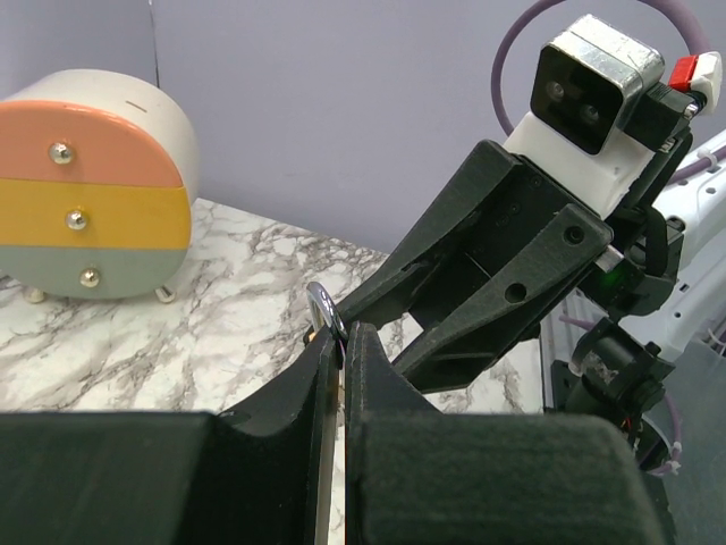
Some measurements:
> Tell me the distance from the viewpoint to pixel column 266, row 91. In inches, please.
29.5
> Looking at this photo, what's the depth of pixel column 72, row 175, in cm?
46.0
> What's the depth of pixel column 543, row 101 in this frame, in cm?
19.4
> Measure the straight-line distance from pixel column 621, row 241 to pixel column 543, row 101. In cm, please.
13.4
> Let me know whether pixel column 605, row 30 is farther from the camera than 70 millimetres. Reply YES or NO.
YES
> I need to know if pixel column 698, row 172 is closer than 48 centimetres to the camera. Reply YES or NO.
YES
